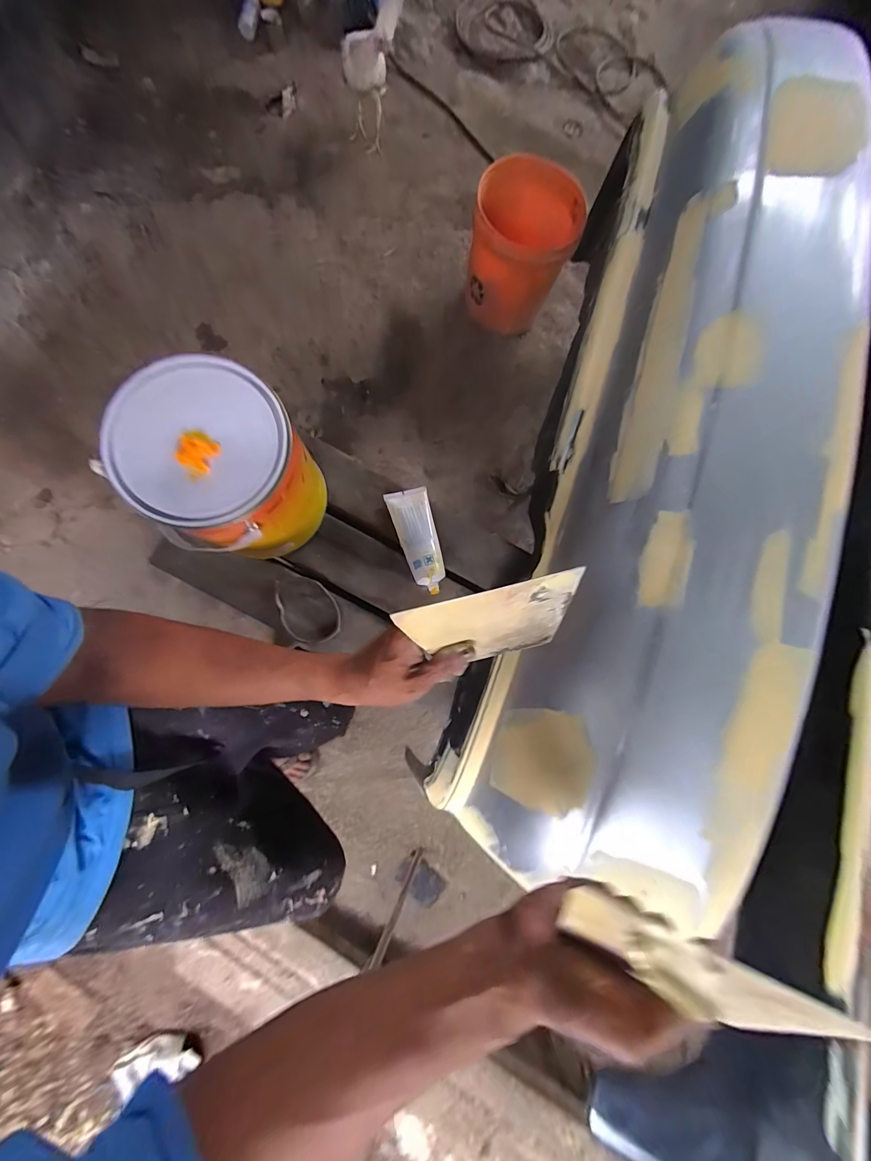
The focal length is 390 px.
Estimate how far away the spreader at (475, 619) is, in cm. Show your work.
Opposite edges: (391, 621), (585, 572)
Real size ≈ 16.2 cm
Size in the image = sqrt((585 - 391)^2 + (621 - 572)^2) = 200 px
Depth = focal length * real size / size in the image = 390 * 16.2 / 200 = 31.6 cm
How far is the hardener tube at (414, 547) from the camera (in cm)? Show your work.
Opposite edges: (406, 489), (431, 594)
Real size ≈ 13.8 cm
Size in the image = sqrt((431 - 406)^2 + (594 - 489)^2) = 108 px
Depth = focal length * real size / size in the image = 390 * 13.8 / 108 = 49.8 cm
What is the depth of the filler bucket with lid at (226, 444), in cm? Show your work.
Opposite edges: (99, 473), (323, 473)
Real size ≈ 23.4 cm
Size in the image = 323 - 99 = 224 px
Depth = focal length * real size / size in the image = 390 * 23.4 / 224 = 40.7 cm
